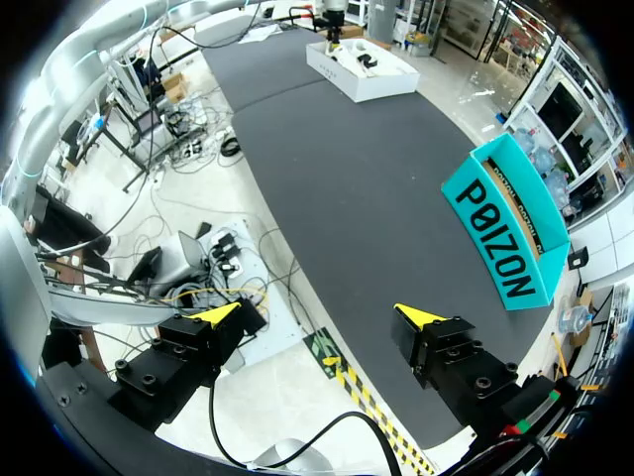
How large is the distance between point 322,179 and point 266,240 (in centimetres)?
84.1

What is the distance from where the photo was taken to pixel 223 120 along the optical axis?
1609mm

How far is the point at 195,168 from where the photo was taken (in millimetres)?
1454

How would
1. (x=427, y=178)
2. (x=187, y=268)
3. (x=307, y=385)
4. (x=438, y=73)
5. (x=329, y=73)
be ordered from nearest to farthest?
(x=427, y=178) < (x=329, y=73) < (x=187, y=268) < (x=307, y=385) < (x=438, y=73)

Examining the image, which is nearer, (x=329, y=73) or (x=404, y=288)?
(x=404, y=288)

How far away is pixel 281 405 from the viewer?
0.940 metres

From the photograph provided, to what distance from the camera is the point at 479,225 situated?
393 millimetres

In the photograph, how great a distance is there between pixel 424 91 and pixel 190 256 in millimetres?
2603

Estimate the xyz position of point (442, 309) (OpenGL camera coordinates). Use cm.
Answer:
(27.8, -17.1, -39.0)

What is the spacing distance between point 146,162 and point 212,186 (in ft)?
3.056

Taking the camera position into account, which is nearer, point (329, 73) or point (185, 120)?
point (329, 73)

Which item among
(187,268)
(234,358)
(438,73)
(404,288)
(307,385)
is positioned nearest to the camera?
(404,288)

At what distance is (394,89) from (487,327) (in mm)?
802

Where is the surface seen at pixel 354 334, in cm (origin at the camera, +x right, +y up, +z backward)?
(7.2, -20.4, -38.6)

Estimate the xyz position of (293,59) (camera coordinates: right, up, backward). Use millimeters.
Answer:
(-117, 811, -720)

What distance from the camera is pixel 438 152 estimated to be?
523mm

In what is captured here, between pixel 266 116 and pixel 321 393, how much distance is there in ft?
4.490

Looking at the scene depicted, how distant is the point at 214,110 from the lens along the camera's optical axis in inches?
65.23

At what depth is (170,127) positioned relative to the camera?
1.379 meters

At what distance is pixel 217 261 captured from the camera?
105.6 cm

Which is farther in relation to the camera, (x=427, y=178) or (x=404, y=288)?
(x=427, y=178)

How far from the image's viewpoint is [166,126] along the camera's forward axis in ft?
4.275

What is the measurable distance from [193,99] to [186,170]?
1.012 meters
